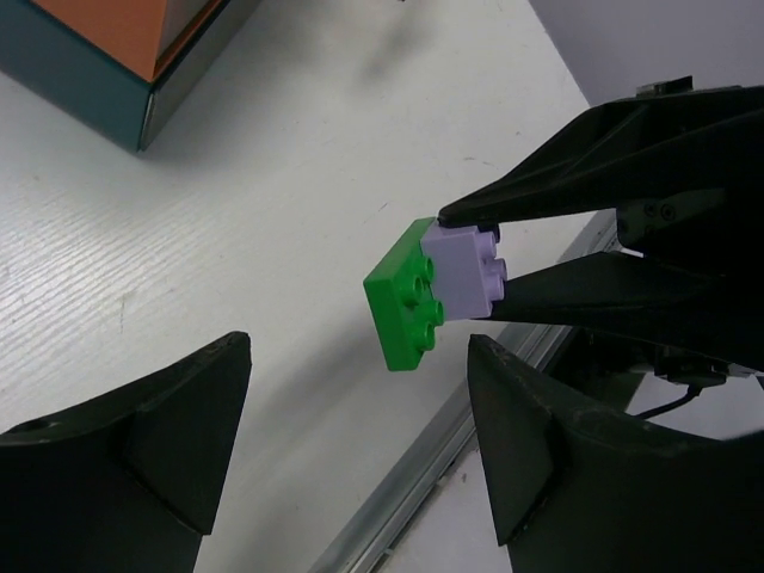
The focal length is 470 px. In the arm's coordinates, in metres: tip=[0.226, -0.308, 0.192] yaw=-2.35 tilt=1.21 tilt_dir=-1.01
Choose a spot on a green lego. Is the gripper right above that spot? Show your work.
Green lego: at (407, 313)
Where the gripper would land: (219, 379)
Gap right in the picture ≈ 0.011 m
Gap up in the picture ≈ 0.009 m
Picture right, in the arm's axes = (cos(yaw), sin(yaw)) = (cos(-2.35), sin(-2.35)) = (-0.703, -0.711)
Picture up, in the arm's axes = (-sin(yaw), cos(yaw)) = (0.711, -0.703)
Move = gap right × picture right + gap up × picture up = 0.011 × (-0.703, -0.711) + 0.009 × (0.711, -0.703) = (-0.001, -0.014) m
New position = tip + move = (0.226, -0.308) + (-0.001, -0.014) = (0.225, -0.322) m
Length of the move = √((-0.001)² + (-0.014)²) = 0.014 m
Lined up (within 0.02 m)? 0.014 < 0.02, so yes
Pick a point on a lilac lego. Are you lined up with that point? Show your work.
Lilac lego: at (470, 275)
Where the gripper would land: (219, 379)
Gap right in the picture ≈ 0.036 m
Gap up in the picture ≈ 0.025 m
Picture right, in the arm's axes = (cos(yaw), sin(yaw)) = (cos(-2.35), sin(-2.35)) = (-0.703, -0.711)
Picture up, in the arm's axes = (-sin(yaw), cos(yaw)) = (0.711, -0.703)
Move = gap right × picture right + gap up × picture up = 0.036 × (-0.703, -0.711) + 0.025 × (0.711, -0.703) = (-0.008, -0.043) m
New position = tip + move = (0.226, -0.308) + (-0.008, -0.043) = (0.218, -0.351) m
Length of the move = √((-0.008)² + (-0.043)²) = 0.044 m
Lined up (within 0.02 m)? 0.044 ≥ 0.02, so no
